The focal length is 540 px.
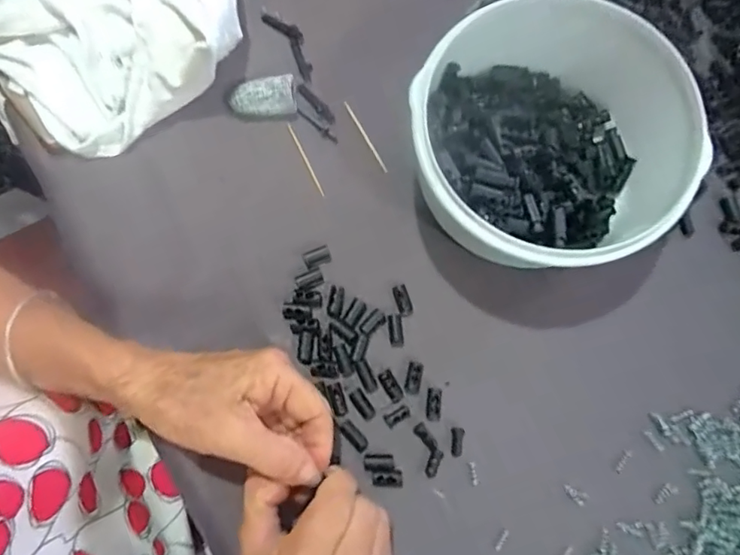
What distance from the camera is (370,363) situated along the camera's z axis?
0.349 meters

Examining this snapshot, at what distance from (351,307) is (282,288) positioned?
4.8cm

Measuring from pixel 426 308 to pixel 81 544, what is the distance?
240 mm

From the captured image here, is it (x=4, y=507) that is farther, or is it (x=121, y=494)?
(x=121, y=494)

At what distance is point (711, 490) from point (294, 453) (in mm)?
261

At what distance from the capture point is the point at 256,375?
11.31 inches

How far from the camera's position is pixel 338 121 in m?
0.383

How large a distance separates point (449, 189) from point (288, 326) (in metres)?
0.136

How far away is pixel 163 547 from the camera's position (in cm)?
33.9

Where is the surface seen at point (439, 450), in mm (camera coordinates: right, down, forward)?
(43, 110, 343)

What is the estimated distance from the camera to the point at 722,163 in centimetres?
38.6

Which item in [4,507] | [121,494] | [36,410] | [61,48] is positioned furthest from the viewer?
[61,48]

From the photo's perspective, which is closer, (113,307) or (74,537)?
(74,537)

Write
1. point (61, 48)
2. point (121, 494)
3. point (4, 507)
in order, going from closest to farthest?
point (4, 507) → point (121, 494) → point (61, 48)

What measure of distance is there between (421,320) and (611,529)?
17.1 cm

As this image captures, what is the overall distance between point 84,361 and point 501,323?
252 millimetres

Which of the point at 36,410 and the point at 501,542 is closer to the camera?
the point at 36,410

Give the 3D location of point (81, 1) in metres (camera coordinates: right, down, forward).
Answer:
(-0.201, -0.192, 0.361)

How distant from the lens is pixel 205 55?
1.112ft

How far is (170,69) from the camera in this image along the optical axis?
0.345 metres

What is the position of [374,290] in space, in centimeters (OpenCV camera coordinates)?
(0.2, 0.9, 35.7)

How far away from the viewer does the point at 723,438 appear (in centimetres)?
35.0

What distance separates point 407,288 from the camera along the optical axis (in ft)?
1.175
